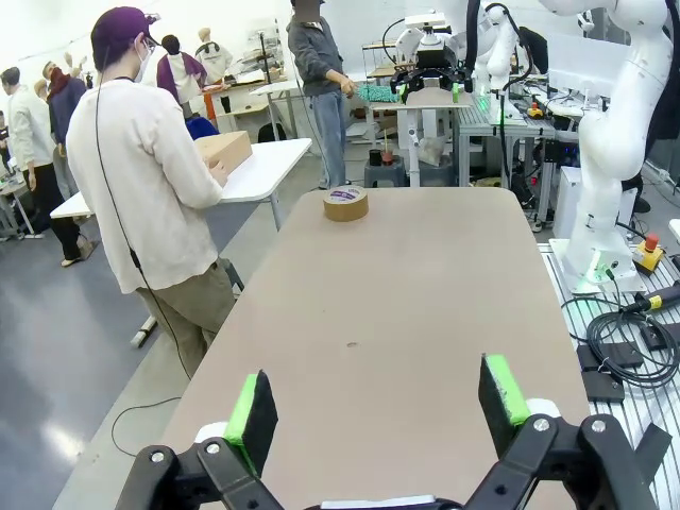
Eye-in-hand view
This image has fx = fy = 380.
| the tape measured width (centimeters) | 11.0 |
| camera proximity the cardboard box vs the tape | tape |
